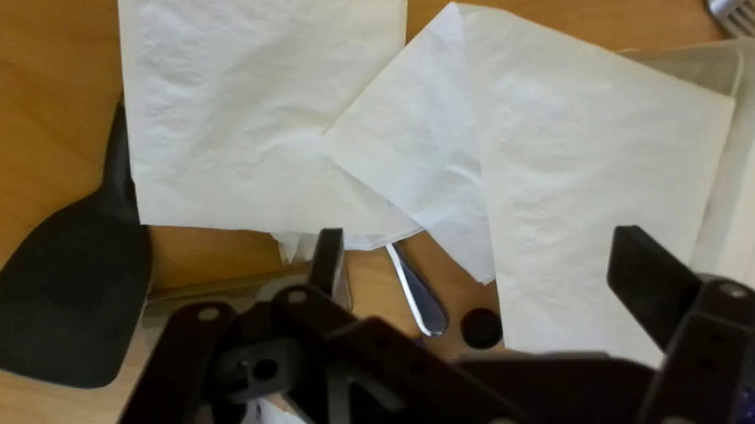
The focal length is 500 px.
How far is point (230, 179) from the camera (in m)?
0.31
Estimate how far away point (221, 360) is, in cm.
9.5
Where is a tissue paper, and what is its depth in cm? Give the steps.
Location: (258, 40)
Edges: (126, 101), (361, 89)
Apparent size = √((361 − 126)² + (101 − 89)²) = 235 px
Real size ≈ 13.6 cm
Distance from the camera = focal length × real size ÷ apparent size = 500 × 13.6 ÷ 235 = 28.9 cm
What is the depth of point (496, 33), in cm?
22.3
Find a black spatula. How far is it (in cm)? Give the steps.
Location: (53, 321)
Edges: (40, 225), (145, 298)
Apparent size = √((145 − 40)² + (298 − 225)²) = 128 px
Real size ≈ 7.9 cm
Distance from the camera = focal length × real size ÷ apparent size = 500 × 7.9 ÷ 128 = 30.9 cm
